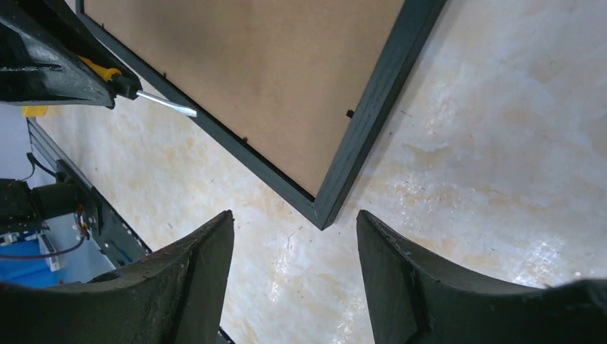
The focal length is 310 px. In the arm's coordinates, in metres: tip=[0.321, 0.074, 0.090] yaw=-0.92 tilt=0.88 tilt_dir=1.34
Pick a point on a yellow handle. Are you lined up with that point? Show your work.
Yellow handle: pixel (106, 73)
Going straight down, the gripper lands at: (366, 184)
Offset right in the picture ≈ -0.150 m
Offset up in the picture ≈ 0.072 m
Picture right, in the arm's axes = (cos(yaw), sin(yaw)) = (cos(-0.92), sin(-0.92)) = (0.606, -0.796)
Picture up, in the arm's axes = (-sin(yaw), cos(yaw)) = (0.796, 0.606)
Move = offset right · picture right + offset up · picture up = -0.150 · (0.606, -0.796) + 0.072 · (0.796, 0.606) = (-0.034, 0.163) m
Target = tip + move = (0.321, 0.074) + (-0.034, 0.163) = (0.287, 0.237) m
Length of the move = √((-0.034)² + 0.163²) = 0.167 m
Lined up (within 0.02 m)? 0.167 ≥ 0.02, so no
